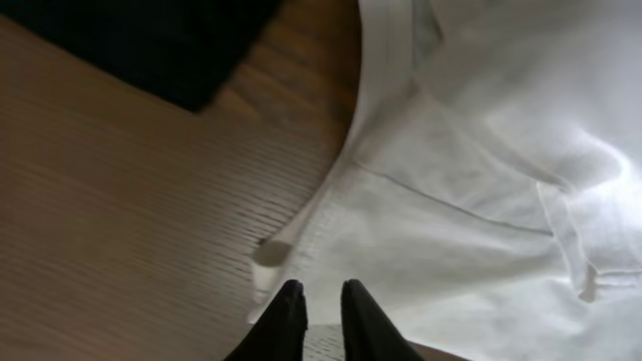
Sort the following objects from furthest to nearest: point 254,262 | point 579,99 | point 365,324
point 254,262 → point 579,99 → point 365,324

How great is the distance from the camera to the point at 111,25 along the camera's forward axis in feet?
0.487

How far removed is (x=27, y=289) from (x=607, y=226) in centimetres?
32.2

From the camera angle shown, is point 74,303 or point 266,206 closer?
point 266,206

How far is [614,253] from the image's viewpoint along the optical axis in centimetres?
16.1

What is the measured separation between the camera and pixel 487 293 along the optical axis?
172 millimetres

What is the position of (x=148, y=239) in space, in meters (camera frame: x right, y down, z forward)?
(-0.097, 0.032, 0.180)

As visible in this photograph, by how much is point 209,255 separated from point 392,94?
12.9 cm

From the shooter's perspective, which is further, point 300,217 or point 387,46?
point 300,217

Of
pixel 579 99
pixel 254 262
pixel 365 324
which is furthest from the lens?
pixel 254 262

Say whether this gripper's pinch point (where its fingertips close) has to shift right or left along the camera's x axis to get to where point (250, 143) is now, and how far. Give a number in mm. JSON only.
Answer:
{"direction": "left", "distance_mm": 36}

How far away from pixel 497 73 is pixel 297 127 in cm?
9.2

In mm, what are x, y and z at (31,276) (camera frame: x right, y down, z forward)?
(-174, 57, 192)

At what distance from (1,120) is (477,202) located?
0.248 m

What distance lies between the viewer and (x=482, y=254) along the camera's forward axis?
0.548ft

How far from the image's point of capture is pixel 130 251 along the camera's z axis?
18.3cm

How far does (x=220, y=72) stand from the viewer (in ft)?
0.499

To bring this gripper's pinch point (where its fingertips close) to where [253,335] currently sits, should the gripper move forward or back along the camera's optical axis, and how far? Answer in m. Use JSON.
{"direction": "back", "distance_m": 0.033}

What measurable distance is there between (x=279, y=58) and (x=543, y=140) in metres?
0.125

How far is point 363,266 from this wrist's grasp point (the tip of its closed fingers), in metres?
0.076

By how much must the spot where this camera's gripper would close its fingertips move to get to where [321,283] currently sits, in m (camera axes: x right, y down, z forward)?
(0.000, 0.020, 0.077)

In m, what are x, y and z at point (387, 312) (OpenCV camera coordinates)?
(0.034, 0.070, 0.174)

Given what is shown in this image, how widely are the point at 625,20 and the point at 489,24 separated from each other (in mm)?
54

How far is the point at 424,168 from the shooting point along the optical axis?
15.3cm

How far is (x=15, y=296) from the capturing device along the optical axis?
19.6 cm

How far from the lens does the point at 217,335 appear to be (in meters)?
0.193

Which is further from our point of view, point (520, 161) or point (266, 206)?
point (266, 206)
